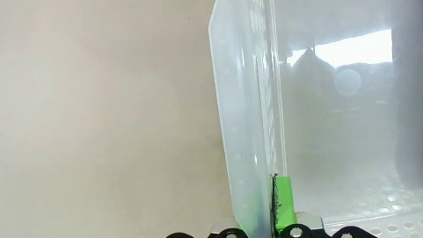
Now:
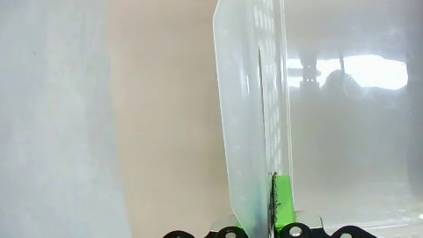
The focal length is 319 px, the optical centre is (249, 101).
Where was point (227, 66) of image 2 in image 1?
moved
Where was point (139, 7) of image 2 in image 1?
out of view
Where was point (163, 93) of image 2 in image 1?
out of view
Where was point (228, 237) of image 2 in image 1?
on the gripper
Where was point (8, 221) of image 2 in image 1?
out of view
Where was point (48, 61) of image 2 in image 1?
out of view
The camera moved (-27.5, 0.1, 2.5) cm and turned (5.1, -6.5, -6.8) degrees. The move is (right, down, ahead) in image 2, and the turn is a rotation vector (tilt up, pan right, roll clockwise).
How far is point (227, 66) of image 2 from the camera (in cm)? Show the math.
Same point in image 1: it moved, so can't triangulate
Depth by eye ≈ 10.5 cm
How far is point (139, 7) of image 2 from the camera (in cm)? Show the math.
Same point in image 1: out of view, so can't triangulate
Depth by eye ≈ 21.0 cm
